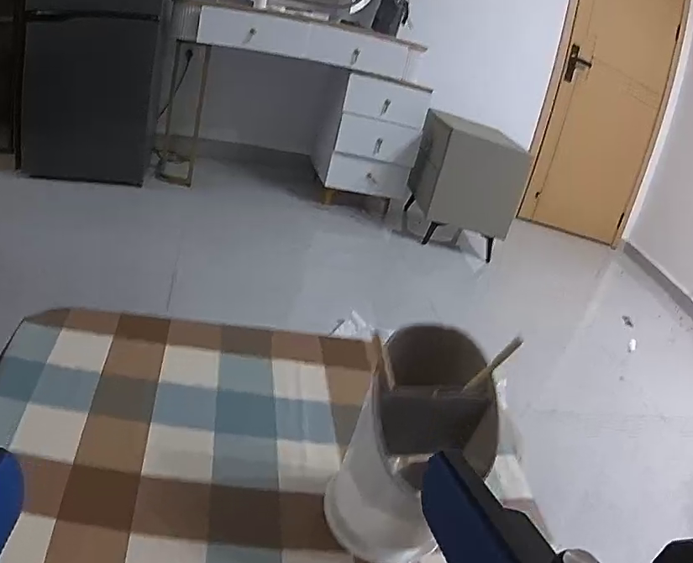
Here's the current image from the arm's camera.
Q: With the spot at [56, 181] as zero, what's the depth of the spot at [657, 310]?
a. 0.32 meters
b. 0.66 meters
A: b. 0.66 meters
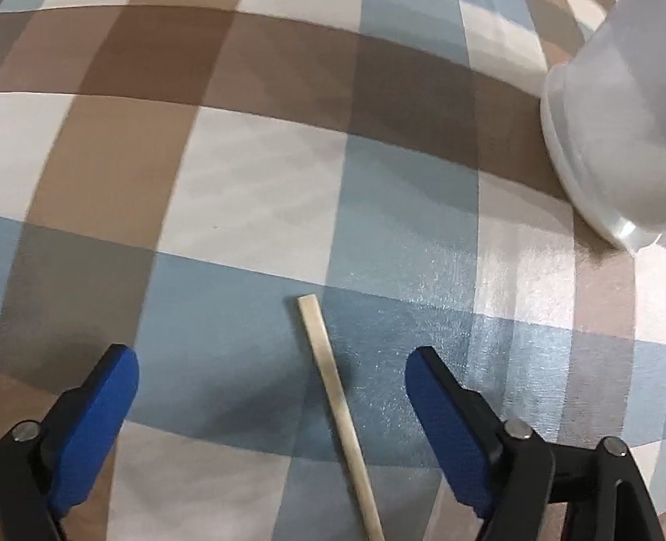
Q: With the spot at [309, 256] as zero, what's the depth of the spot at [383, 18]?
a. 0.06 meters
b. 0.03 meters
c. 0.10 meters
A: b. 0.03 meters
